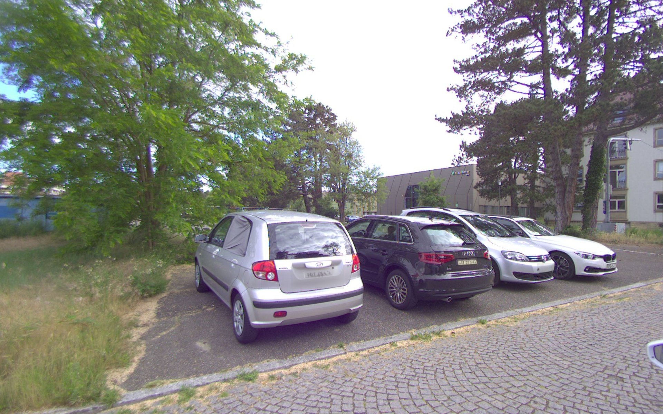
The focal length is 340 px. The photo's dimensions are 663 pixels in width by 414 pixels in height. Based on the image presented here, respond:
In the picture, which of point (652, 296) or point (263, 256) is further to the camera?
point (652, 296)

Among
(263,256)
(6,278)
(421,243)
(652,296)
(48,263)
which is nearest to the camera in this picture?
(263,256)

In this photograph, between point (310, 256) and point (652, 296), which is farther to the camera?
point (652, 296)

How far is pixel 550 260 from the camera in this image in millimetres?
7163

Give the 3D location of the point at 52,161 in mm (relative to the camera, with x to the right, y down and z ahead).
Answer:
(-5113, -838, 6181)

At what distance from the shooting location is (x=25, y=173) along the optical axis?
5841 mm

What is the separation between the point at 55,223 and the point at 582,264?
35.5ft

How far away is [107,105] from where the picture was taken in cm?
669

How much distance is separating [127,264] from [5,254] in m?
3.31

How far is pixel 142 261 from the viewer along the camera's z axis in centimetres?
676

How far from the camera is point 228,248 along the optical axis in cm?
455

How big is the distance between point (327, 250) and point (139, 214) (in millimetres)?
5329

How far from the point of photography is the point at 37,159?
6.27 meters

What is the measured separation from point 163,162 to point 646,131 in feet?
166

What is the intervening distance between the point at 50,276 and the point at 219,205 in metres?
2.98

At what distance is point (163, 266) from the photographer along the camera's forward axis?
730 cm

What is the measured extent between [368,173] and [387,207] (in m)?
31.3

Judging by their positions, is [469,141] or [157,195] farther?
[469,141]

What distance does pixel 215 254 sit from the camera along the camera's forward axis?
15.8ft

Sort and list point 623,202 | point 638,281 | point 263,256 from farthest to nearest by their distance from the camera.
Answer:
1. point 623,202
2. point 638,281
3. point 263,256

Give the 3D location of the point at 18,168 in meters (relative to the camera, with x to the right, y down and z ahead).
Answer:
(-5.44, -0.67, 5.85)

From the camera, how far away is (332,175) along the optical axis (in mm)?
48061

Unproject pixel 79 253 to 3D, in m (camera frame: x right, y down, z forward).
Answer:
(-5.59, 0.93, 7.48)
